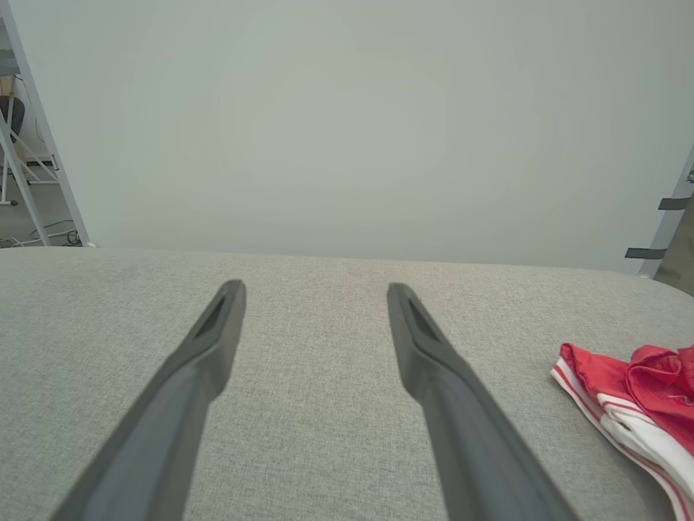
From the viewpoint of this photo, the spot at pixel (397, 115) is sixty-one centimetres away.
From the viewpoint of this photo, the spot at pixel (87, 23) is fifty-eight centimetres away.
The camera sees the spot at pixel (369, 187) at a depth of sixty-eight centimetres.
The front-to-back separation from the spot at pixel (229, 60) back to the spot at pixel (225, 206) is thirteen centimetres.
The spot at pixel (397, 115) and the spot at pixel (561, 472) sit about fifty-four centimetres from each other.
